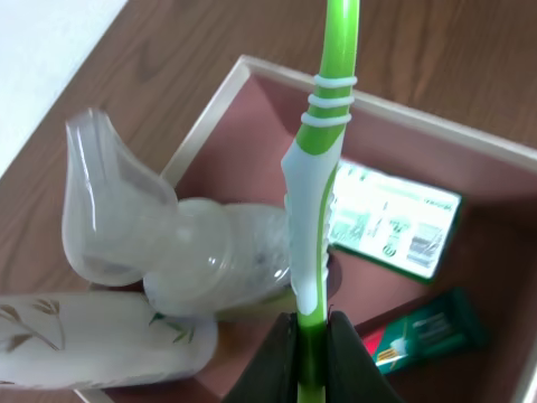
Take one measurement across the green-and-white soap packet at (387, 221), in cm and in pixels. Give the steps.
True size ≈ 5.1 cm
Edge pixels: (376, 260), (401, 178)
Size in the image = √((401 − 376)² + (260 − 178)²) = 86 px
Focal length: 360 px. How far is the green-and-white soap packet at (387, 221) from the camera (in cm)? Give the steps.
Depth = focal length × true size ÷ size in the image = 360 × 5.1 ÷ 86 = 21.3 cm
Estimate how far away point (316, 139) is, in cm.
7.7
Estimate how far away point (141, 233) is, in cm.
10.7
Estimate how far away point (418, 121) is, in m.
0.168
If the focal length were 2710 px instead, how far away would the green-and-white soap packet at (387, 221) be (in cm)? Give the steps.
Depth = focal length × true size ÷ size in the image = 2710 × 5.1 ÷ 86 = 160.7 cm
